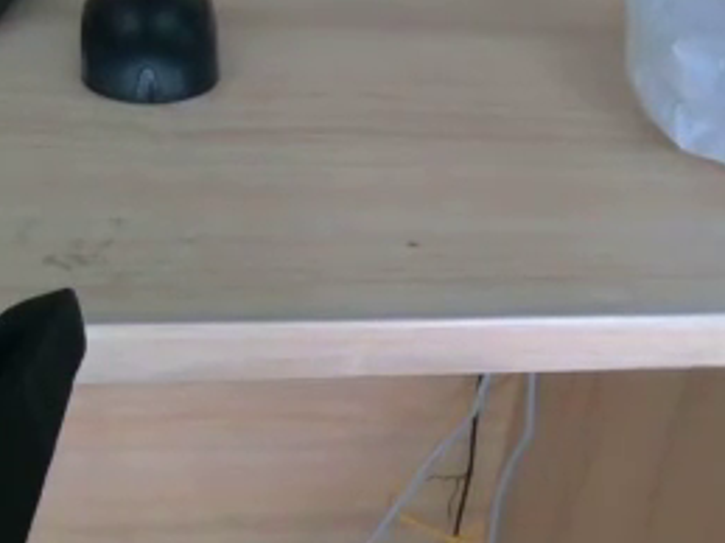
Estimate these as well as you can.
The spot at pixel (586, 384) — depth? Report lengths in millimeters. Tell me briefly.
Answer: 708 millimetres or so.
How far does the camera sit from the spot at pixel (611, 340)? Report lengths in millimeters. Tell me briefly.
Answer: 244 millimetres.
depth from camera for the spot at pixel (538, 438)
Report lengths in millimeters. Answer in a sentence.
Answer: The spot at pixel (538, 438) sits about 808 millimetres away.
Need depth of the spot at pixel (695, 118) from the camera. Report lengths in millimeters. Tell me briefly.
Answer: Maybe 320 millimetres.
I'd like the distance from the camera to the spot at pixel (488, 18). Report lengths in millimeters. Tell me briefly.
Answer: 434 millimetres or so.
Tell me the distance from the viewpoint to the spot at pixel (522, 118). Report lengths in millimeters. Answer in a sentence.
Answer: It's about 346 millimetres away.
I'd like the distance from the camera to the spot at pixel (20, 12). Report lengths in millimeters. Tell me briefly.
Answer: Somewhere near 402 millimetres.
